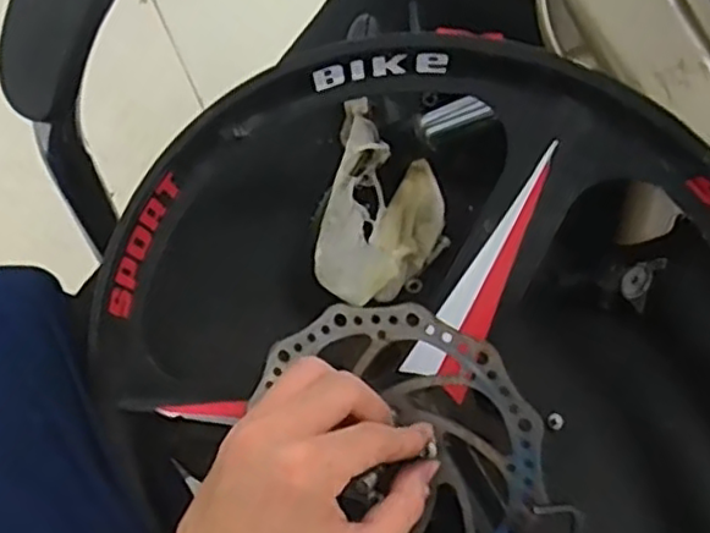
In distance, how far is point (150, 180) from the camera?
1.479 feet

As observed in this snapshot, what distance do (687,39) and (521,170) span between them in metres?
0.116

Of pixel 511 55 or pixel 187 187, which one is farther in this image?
pixel 187 187

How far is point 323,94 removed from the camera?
424mm

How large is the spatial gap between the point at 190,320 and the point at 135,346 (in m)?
0.038

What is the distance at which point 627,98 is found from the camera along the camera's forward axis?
1.209ft

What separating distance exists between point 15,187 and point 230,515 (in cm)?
85.3

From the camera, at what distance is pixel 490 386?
36.5 cm

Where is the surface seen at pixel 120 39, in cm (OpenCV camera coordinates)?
(-35.3, -34.1, 116.6)

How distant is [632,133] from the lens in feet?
1.221

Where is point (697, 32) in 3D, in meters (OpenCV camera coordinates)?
(0.180, -0.123, 0.407)

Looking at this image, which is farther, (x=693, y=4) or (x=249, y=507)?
(x=693, y=4)

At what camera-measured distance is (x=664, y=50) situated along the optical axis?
412mm

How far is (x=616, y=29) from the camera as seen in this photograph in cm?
42.7

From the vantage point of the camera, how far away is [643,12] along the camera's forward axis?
415mm

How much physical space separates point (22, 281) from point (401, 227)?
0.860 ft

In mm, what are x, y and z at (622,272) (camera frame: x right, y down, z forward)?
(167, 3, 483)

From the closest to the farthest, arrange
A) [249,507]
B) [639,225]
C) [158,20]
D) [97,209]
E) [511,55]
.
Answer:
1. [249,507]
2. [511,55]
3. [639,225]
4. [97,209]
5. [158,20]

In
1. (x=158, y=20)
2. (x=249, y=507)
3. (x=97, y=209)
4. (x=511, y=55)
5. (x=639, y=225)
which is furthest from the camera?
(x=158, y=20)

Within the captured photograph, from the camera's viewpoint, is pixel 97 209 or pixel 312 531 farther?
pixel 97 209

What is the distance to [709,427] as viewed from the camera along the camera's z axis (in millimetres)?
464

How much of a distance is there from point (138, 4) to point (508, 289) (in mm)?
949

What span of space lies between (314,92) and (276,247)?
127 mm
